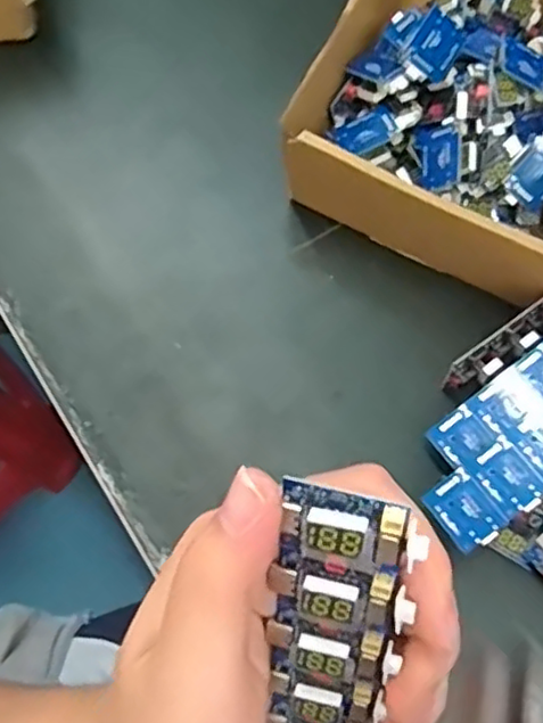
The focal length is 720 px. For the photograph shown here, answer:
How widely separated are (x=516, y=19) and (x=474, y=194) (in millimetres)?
96

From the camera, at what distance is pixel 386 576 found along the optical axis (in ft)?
0.520

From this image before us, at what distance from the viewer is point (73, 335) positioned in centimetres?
33.5

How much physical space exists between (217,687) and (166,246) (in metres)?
0.228

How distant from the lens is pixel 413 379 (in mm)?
329

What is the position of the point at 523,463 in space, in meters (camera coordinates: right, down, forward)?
(0.101, 0.041, 0.278)

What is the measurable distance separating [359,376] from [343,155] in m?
0.098

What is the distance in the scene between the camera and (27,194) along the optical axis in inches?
14.30

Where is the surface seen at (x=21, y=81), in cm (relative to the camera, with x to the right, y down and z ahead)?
(-12.7, -14.2, 38.8)

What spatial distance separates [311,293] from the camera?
33.9 cm

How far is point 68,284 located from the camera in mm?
343

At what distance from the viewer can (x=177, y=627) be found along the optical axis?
15.5 centimetres

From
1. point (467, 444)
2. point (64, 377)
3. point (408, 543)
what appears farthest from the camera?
point (64, 377)

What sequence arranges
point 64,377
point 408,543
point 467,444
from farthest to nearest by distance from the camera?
point 64,377
point 467,444
point 408,543

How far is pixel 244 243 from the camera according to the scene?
35.0 centimetres

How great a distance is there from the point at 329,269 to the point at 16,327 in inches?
5.72

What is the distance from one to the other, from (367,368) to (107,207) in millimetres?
146

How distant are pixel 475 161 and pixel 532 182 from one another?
2.8 cm

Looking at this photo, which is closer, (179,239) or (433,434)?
(433,434)

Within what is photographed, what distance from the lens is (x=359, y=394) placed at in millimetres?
332

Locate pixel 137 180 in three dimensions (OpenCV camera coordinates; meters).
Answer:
(-0.064, -0.087, 0.361)

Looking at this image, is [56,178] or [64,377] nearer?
[64,377]

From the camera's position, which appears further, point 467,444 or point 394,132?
point 394,132
